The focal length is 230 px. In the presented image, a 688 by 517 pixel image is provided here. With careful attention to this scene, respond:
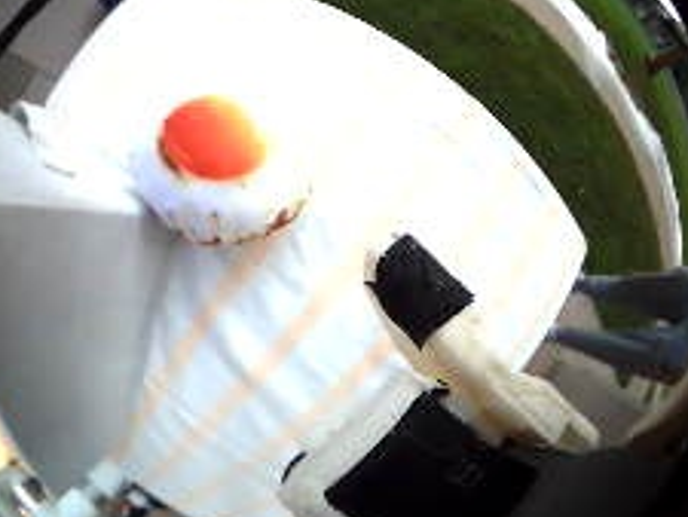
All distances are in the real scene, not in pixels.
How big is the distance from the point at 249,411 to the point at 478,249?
24.7 centimetres

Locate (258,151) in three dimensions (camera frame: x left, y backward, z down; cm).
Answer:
(4.2, -10.4, -5.4)

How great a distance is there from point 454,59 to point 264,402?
145.1 cm

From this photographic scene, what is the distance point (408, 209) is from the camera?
6.84 inches

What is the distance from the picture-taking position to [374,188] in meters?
0.17

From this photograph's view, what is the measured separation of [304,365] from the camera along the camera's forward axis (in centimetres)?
18.2

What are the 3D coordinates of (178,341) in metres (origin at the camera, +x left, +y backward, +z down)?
(0.144, -0.171, 0.078)

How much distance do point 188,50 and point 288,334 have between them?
0.28m

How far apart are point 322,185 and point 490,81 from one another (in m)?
1.36

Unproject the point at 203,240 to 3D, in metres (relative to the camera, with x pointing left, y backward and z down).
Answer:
(0.081, -0.119, -0.009)

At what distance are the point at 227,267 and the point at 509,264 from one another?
23.9 centimetres

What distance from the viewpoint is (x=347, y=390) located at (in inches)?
7.38

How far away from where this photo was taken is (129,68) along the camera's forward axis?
12.7 centimetres

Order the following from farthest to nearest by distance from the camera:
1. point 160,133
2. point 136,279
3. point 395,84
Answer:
point 395,84 > point 136,279 > point 160,133

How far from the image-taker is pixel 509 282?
0.19 meters

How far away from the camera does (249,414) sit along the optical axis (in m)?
0.18

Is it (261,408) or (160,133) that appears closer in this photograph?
(160,133)

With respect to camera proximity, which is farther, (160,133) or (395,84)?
(395,84)

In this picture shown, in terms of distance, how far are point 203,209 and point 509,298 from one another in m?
0.25

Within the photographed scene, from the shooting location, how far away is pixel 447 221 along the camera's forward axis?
0.18m

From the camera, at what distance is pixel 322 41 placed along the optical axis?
14.9 cm

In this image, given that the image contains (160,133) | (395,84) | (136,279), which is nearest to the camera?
(160,133)

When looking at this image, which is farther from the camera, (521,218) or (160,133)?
(521,218)
